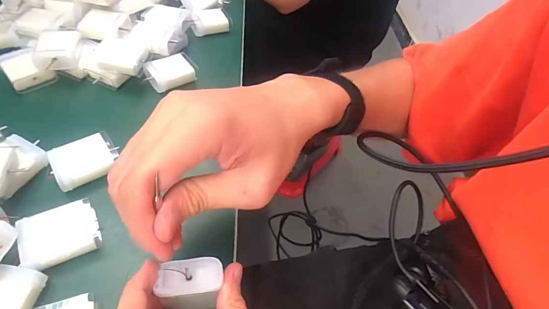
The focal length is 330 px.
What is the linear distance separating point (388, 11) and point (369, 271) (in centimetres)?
56.7

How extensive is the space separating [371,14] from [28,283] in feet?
2.392

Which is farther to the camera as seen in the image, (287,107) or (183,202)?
(287,107)

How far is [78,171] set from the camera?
272 millimetres

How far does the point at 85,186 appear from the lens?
0.280m

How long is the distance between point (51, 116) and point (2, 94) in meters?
0.054

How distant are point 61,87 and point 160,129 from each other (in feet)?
0.881

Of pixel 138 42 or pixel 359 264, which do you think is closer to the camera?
pixel 138 42

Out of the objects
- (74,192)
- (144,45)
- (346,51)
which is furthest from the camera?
(346,51)

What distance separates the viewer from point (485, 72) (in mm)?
284

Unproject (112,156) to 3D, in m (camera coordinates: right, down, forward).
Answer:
(-0.144, 0.002, 0.288)

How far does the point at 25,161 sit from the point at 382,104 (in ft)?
1.064

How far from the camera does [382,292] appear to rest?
0.354 m

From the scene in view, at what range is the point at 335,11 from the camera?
685mm

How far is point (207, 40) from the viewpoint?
0.442 meters

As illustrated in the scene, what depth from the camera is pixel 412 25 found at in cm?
169.0

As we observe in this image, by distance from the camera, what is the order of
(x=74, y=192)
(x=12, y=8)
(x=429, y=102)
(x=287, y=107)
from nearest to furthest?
(x=287, y=107), (x=74, y=192), (x=429, y=102), (x=12, y=8)

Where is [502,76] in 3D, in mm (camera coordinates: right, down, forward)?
(181, -62, 273)

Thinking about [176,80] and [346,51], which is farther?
[346,51]

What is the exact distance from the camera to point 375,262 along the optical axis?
0.433m

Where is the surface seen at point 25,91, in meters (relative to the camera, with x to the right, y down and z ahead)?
(-0.269, -0.068, 0.343)

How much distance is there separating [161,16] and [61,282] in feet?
1.025

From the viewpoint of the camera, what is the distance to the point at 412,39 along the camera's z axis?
1.755m
